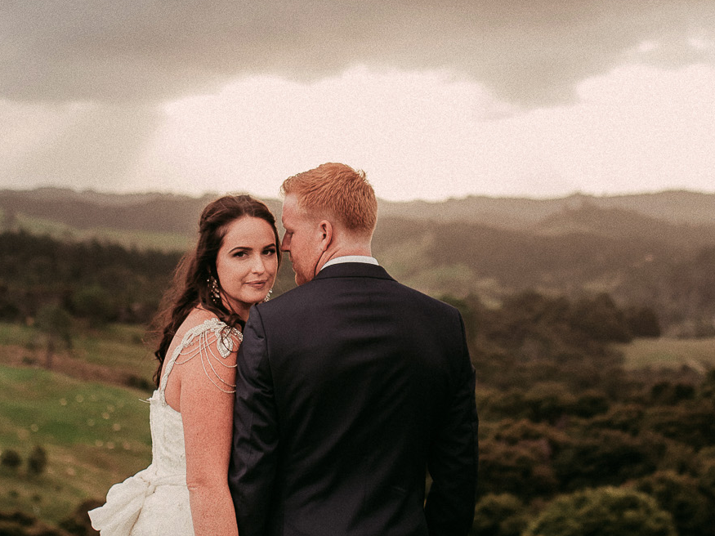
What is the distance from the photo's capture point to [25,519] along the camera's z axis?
4295 centimetres

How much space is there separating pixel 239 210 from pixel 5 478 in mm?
59639

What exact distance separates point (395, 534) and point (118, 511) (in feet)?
4.76

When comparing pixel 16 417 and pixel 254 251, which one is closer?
pixel 254 251

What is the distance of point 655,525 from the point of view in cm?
3338

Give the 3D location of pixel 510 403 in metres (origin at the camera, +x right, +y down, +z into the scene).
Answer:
(10.78, 9.49, 64.42)

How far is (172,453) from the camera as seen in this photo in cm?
398

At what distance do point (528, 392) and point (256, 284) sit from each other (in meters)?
65.8

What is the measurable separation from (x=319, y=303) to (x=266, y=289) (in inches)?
25.9

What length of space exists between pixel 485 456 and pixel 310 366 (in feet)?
140

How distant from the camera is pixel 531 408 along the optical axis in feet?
206

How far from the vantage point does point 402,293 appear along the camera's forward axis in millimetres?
3323

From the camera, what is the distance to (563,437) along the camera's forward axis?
5138 centimetres

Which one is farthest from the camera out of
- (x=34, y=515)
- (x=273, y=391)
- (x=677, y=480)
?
(x=34, y=515)

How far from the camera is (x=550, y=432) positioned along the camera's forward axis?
171 feet

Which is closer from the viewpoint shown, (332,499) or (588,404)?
(332,499)

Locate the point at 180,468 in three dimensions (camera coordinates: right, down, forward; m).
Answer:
(-0.77, 0.87, 3.98)

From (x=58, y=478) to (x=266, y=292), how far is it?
6055 centimetres

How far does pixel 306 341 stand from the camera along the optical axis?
3.14m

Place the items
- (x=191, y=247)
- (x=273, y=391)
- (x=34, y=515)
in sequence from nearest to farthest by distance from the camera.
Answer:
(x=273, y=391)
(x=191, y=247)
(x=34, y=515)

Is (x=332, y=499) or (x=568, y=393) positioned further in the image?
(x=568, y=393)

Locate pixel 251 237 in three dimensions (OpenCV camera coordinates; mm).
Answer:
(-443, -129, 3746)

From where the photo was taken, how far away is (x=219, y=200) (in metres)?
3.86
